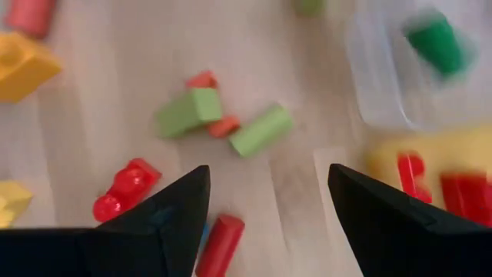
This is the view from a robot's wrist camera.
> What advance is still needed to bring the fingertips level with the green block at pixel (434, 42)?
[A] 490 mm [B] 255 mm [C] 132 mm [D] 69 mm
C
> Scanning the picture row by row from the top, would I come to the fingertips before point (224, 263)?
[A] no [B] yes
B
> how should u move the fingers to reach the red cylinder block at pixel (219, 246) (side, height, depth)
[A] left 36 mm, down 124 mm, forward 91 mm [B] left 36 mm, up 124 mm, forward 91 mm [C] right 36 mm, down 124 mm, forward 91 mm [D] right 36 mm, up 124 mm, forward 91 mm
A
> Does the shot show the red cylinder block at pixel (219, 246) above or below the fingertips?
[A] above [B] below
B
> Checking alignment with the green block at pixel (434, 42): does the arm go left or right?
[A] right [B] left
A
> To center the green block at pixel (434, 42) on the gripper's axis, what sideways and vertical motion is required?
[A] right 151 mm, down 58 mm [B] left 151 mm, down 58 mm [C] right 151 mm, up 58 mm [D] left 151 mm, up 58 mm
C
